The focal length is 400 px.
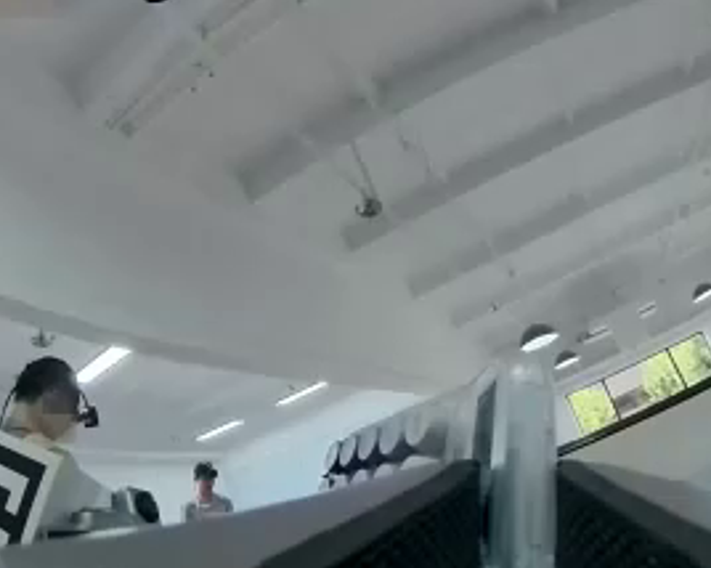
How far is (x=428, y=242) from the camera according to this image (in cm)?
457.6

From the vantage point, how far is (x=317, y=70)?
99.17 inches

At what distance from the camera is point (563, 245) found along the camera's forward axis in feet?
16.135

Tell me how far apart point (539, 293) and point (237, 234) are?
4.497 meters

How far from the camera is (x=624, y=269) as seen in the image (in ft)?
18.191

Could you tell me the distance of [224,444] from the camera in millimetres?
6742

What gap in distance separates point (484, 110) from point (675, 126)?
8.169 ft

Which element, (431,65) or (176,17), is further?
(431,65)

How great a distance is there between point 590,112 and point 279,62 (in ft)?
9.300

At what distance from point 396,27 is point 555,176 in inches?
102.03

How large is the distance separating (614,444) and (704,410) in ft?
1.008

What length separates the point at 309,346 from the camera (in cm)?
353.6

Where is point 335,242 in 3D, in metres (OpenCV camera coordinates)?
(-0.207, -0.411, 4.211)

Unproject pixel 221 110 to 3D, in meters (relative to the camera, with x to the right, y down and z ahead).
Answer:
(-0.920, -1.091, 2.622)

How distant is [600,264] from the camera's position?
5.313 m

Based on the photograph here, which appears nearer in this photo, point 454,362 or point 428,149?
point 428,149

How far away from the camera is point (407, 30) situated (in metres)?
2.347

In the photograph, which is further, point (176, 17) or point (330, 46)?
point (330, 46)

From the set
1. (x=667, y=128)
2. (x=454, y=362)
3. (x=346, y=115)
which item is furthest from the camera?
(x=454, y=362)

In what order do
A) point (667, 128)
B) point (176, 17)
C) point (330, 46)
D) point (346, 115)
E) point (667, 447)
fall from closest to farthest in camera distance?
1. point (667, 447)
2. point (176, 17)
3. point (330, 46)
4. point (346, 115)
5. point (667, 128)

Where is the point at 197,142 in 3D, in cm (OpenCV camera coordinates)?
(-111.5, -93.1, 279.3)

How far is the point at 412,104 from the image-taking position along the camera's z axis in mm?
2693

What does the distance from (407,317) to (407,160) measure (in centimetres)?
214.9
